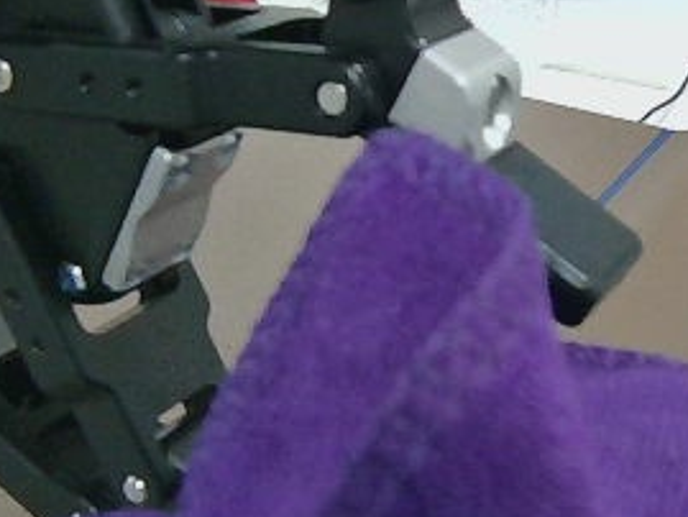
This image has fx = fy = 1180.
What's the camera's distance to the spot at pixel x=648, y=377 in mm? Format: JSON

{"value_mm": 151}

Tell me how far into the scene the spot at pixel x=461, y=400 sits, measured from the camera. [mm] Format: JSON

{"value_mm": 120}

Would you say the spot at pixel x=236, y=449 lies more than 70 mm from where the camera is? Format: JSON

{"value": true}

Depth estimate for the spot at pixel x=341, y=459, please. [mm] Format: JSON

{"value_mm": 124}

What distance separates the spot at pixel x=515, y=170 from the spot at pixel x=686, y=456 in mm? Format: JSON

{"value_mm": 72}

